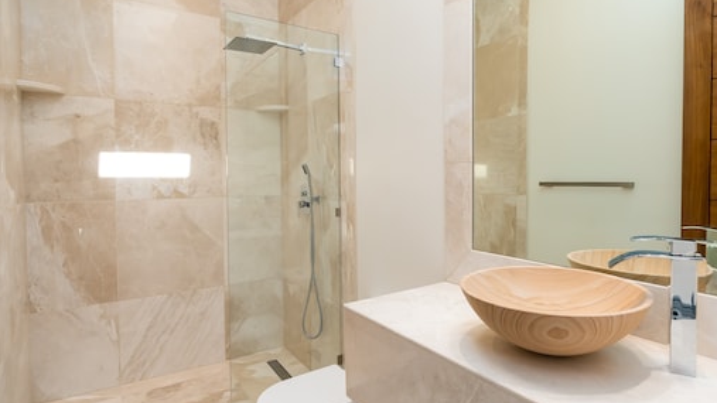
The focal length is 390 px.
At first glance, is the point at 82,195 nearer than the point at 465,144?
No

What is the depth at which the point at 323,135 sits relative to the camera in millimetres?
2014

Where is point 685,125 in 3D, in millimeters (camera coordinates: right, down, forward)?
(778, -182, 865)

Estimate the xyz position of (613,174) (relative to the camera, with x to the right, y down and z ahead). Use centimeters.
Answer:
(70, -7, 101)

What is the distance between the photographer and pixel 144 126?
243cm

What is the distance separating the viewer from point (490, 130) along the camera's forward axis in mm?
1333

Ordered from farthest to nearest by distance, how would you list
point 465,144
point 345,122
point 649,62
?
point 345,122 > point 465,144 > point 649,62

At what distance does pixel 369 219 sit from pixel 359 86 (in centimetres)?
59

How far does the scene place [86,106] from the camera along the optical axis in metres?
2.30

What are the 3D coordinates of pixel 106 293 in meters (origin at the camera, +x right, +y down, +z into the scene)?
(-1.42, 0.52, 2.38)

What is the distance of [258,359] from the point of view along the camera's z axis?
2.21m

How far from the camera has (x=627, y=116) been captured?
98 centimetres

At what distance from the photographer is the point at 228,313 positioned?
2.60m

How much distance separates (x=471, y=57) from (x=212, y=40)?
188 cm

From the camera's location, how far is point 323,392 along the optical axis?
1617 mm

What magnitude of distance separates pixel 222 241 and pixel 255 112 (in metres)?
1.02

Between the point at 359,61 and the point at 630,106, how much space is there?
1.08 meters

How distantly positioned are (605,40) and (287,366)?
2.03 metres

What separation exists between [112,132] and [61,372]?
1.34 metres

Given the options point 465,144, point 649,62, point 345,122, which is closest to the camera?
point 649,62

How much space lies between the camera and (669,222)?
0.89m

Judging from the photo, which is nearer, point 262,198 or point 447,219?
point 447,219

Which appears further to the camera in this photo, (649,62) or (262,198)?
(262,198)
